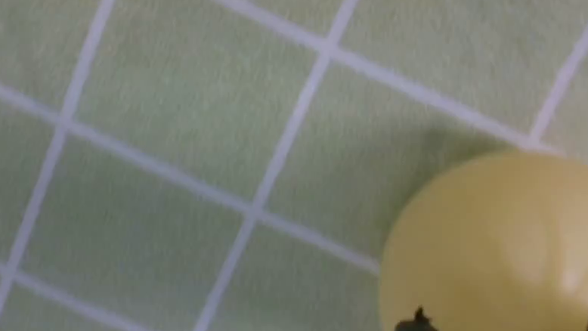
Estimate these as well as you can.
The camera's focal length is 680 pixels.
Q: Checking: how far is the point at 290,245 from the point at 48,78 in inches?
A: 2.6
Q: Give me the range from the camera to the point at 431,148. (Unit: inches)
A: 6.0
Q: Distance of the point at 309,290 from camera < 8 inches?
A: Yes.
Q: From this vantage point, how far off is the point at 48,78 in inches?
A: 5.9
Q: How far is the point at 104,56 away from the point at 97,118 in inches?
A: 0.5
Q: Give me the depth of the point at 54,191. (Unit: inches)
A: 6.1
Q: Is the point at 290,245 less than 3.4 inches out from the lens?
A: No.
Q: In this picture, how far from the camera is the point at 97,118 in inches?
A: 6.0
